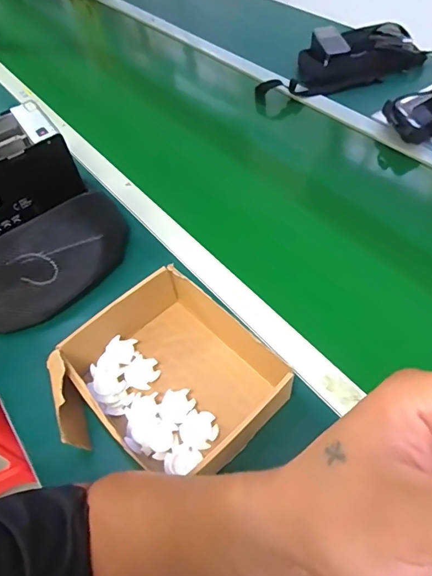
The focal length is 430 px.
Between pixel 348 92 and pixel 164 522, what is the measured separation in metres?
0.898

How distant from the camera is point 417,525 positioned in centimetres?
14.8

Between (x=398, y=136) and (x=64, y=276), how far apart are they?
2.017 feet

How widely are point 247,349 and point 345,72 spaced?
711mm

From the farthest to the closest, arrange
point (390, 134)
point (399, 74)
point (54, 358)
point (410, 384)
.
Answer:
point (399, 74)
point (390, 134)
point (54, 358)
point (410, 384)

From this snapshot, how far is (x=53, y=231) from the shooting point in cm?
60.1

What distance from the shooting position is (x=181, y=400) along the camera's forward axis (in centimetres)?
49.5

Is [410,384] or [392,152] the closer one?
[410,384]

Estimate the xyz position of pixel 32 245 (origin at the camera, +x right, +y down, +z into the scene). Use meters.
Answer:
(-0.257, -0.060, 0.591)

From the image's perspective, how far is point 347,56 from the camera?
888 mm

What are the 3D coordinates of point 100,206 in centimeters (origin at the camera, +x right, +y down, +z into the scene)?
(-17.4, -12.3, 63.7)

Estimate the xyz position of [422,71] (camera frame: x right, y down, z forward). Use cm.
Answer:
(45.1, -47.3, 92.6)

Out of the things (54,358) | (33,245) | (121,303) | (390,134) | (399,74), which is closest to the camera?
(54,358)

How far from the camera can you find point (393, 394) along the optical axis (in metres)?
0.185

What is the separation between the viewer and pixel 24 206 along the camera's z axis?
647 millimetres

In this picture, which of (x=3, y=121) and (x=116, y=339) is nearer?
(x=116, y=339)

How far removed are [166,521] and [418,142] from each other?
2.380 feet

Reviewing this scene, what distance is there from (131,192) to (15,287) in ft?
0.878

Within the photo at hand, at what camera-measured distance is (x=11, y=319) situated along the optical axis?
22.76 inches

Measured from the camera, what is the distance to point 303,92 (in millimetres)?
877

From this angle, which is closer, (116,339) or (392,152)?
(116,339)

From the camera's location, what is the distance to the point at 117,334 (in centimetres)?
54.4

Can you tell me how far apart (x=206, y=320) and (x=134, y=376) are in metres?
0.112
